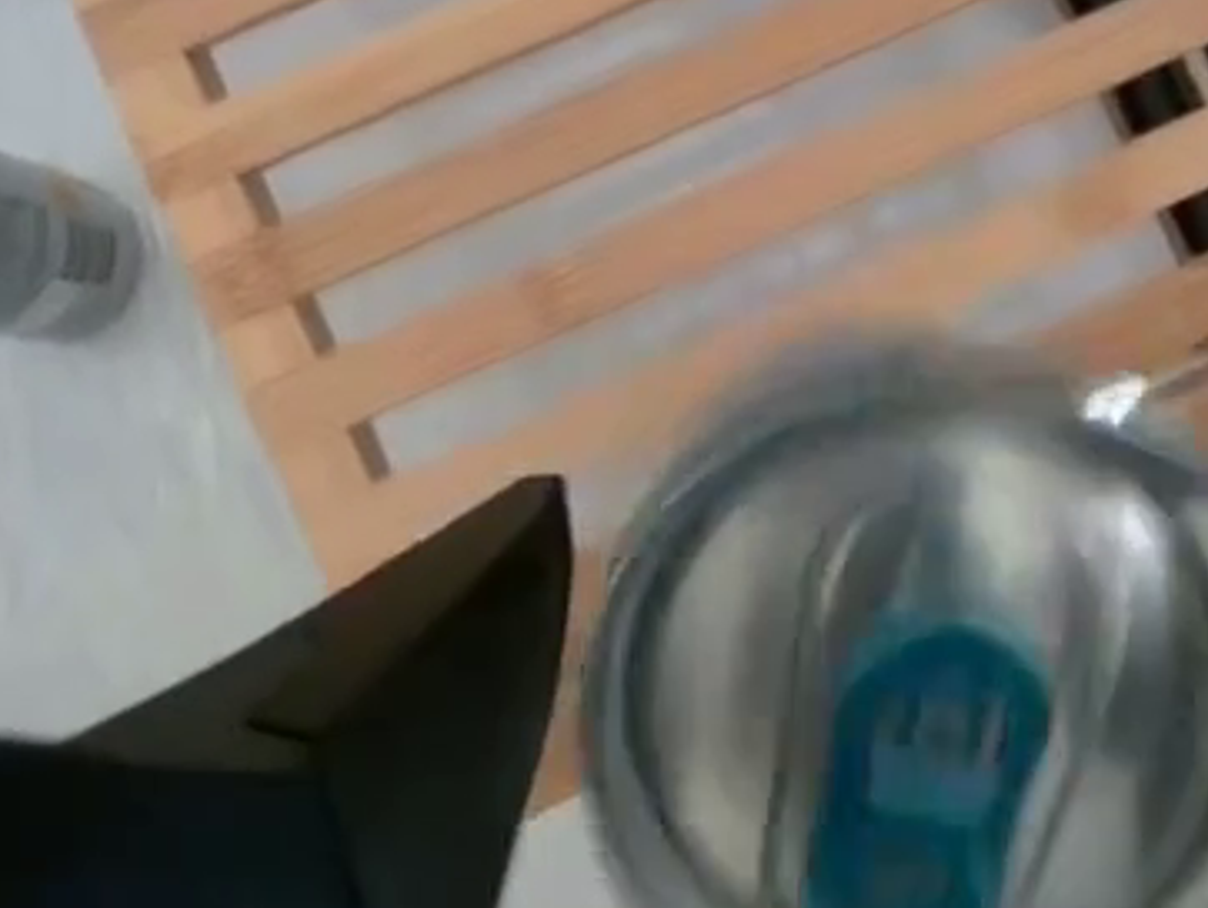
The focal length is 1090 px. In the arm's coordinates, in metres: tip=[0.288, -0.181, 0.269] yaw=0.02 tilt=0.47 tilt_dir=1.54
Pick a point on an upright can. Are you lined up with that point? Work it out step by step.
Upright can: pixel (936, 642)
Where the gripper would land: (869, 538)
Offset right in the picture ~ 0.002 m
Offset up in the picture ~ -0.006 m
Picture right, in the arm's axes = (cos(yaw), sin(yaw)) = (cos(0.02), sin(0.02)) = (1.000, 0.020)
Picture up, in the arm's axes = (-sin(yaw), cos(yaw)) = (-0.020, 1.000)
Move = offset right * picture right + offset up * picture up = 0.002 * (1.000, 0.020) + (-0.006) * (-0.020, 1.000) = (0.002, -0.006) m
Target = tip + move = (0.288, -0.181) + (0.002, -0.006) = (0.290, -0.187) m
Length of the move = sqrt(0.002**2 + (-0.006)**2) = 0.006 m
Lined up (within 0.02 m)? 0.006 < 0.02, so yes
